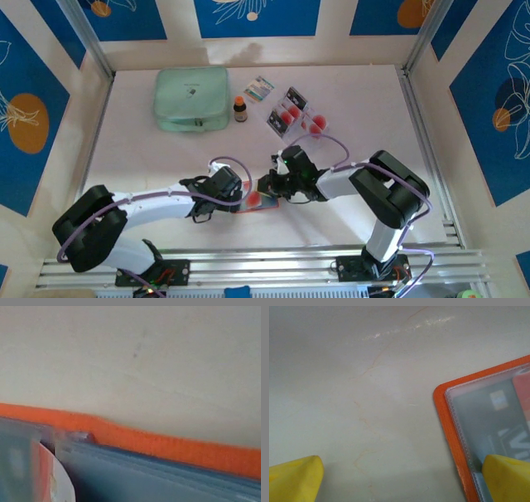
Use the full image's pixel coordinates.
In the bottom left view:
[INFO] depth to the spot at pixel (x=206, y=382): 7.6 cm
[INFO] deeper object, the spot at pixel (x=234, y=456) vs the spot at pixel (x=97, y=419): The spot at pixel (x=97, y=419)
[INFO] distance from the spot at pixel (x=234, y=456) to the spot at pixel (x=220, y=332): 2.3 cm
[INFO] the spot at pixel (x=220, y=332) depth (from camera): 7.3 cm
